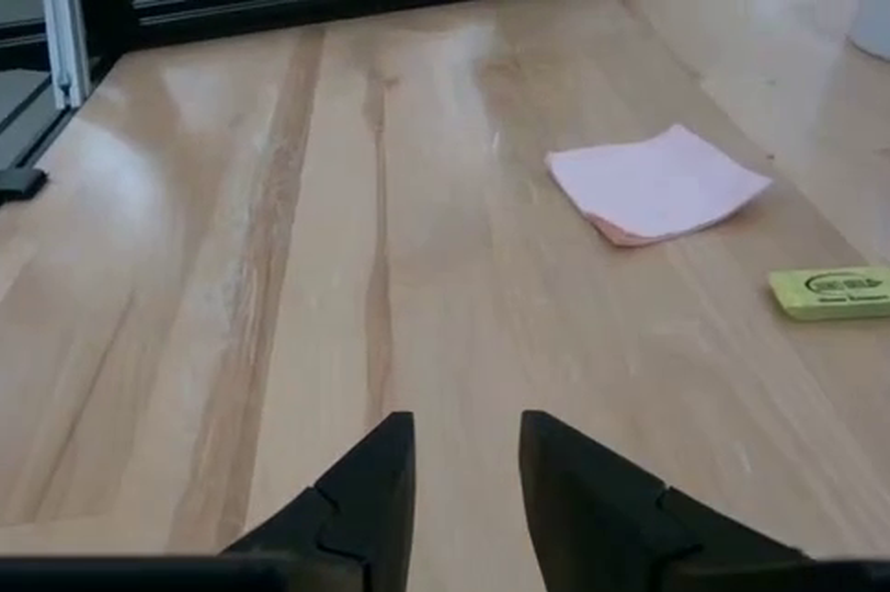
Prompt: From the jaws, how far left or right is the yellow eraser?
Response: Right by 14.8 cm.

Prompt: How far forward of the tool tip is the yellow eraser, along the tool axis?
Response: 10.6 cm.

